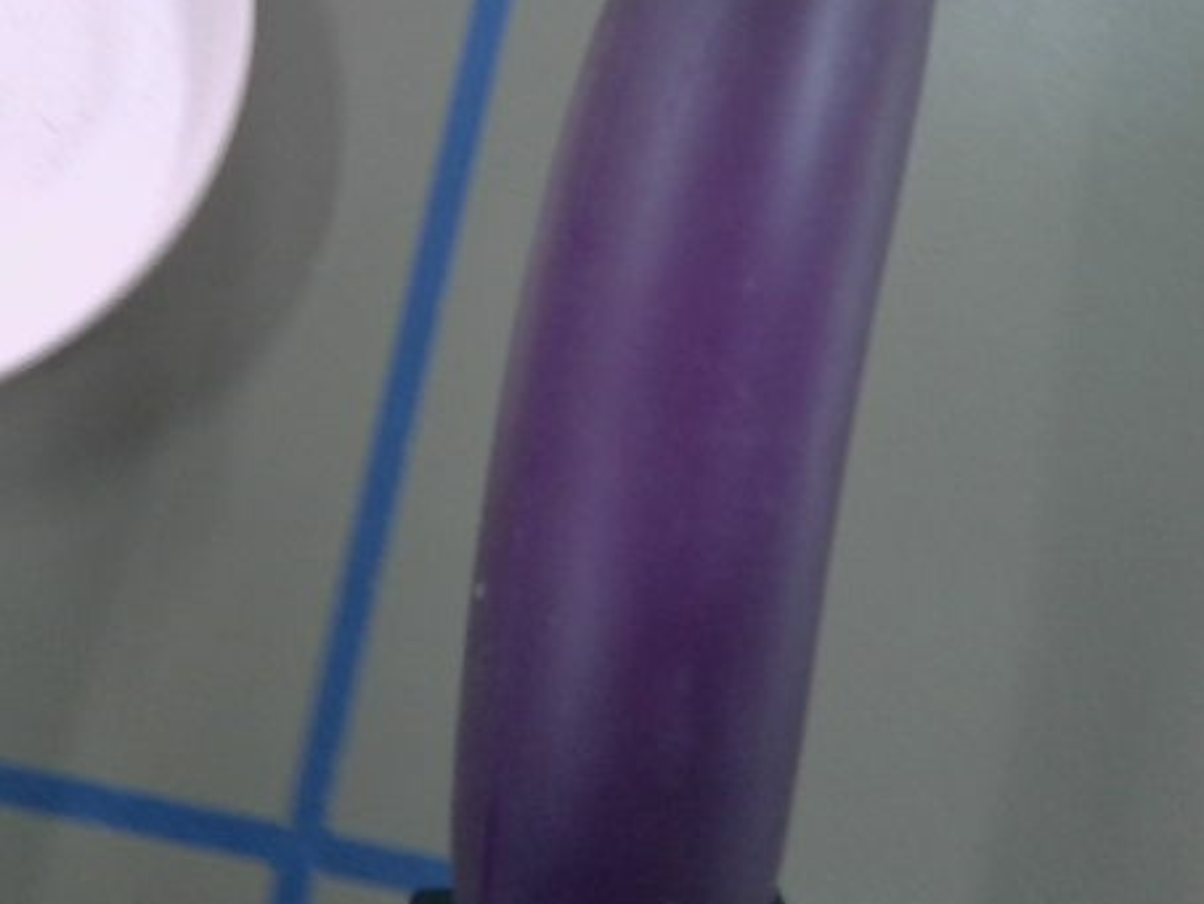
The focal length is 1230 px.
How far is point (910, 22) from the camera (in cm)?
9.7
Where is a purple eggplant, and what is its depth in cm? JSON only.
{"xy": [730, 165], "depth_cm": 8.9}
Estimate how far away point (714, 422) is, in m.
0.09
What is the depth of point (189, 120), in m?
0.32
